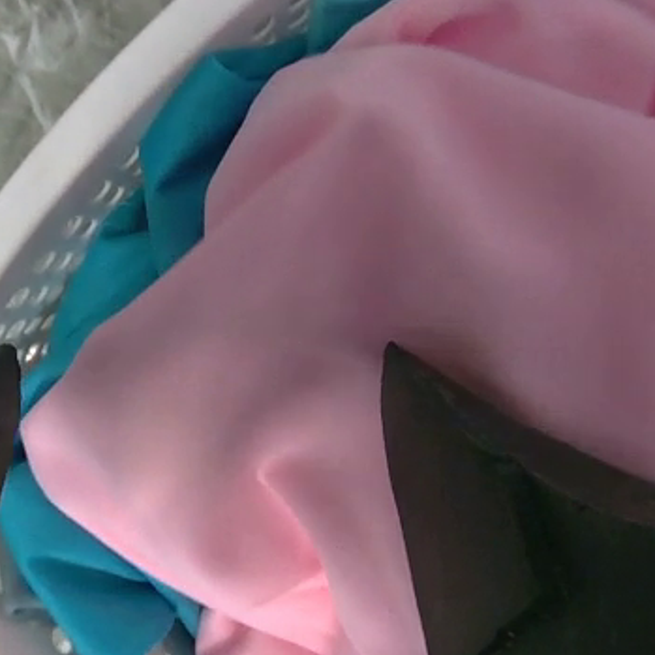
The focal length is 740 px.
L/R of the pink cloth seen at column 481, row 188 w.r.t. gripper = Right
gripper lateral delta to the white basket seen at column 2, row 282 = Left 1.8 inches
